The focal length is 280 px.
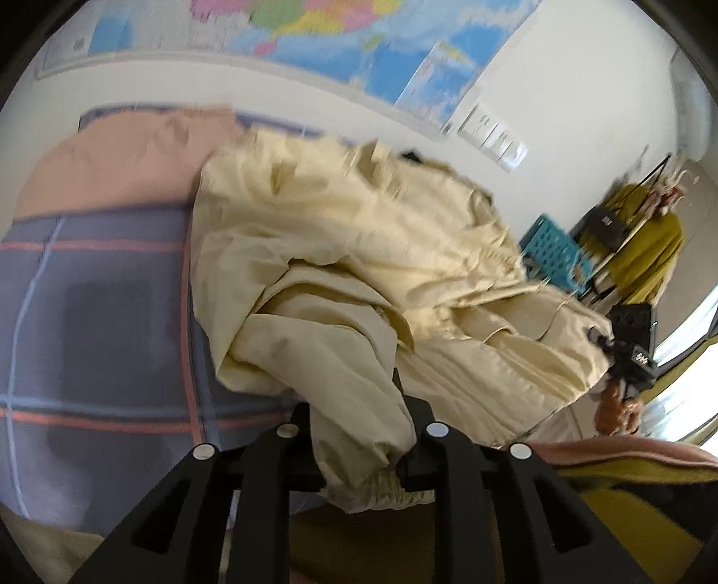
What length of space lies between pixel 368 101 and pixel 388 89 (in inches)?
1.93

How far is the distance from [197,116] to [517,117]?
0.749m

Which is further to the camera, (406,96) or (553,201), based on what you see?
(553,201)

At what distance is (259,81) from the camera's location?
34.6 cm

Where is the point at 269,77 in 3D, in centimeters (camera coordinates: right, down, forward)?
(-16.2, -39.4, 34.6)

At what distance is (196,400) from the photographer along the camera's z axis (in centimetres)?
14.1

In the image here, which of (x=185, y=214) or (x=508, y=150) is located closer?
(x=185, y=214)

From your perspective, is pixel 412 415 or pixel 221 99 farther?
pixel 221 99

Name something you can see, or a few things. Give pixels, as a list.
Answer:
- cream garment (359,252)

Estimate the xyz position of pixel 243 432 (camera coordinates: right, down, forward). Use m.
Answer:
(-0.072, 0.080, 0.144)

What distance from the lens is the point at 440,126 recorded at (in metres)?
0.537

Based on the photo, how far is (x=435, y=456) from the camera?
70mm

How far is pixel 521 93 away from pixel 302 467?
2.723 feet

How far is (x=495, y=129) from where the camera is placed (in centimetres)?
56.5

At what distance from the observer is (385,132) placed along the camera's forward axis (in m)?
0.521

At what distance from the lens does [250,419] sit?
0.498 ft

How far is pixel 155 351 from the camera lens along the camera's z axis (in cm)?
14.0

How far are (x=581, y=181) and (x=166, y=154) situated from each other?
1309mm
